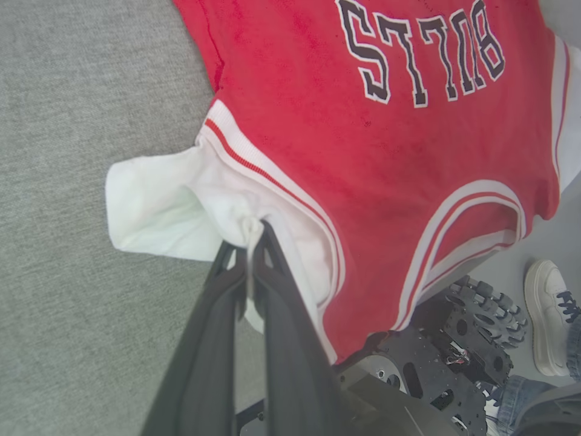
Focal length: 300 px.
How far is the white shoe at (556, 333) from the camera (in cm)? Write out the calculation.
Actual size ≈ 28.5 cm
Opposite edges: (546, 260), (563, 375)
Size in the image = √((563 − 546)² + (375 − 260)²) = 116 px
Depth = focal length × actual size / size in the image = 300 × 28.5 / 116 = 73.7 cm
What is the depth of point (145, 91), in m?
0.141
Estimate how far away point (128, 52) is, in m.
0.140
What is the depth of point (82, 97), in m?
0.132
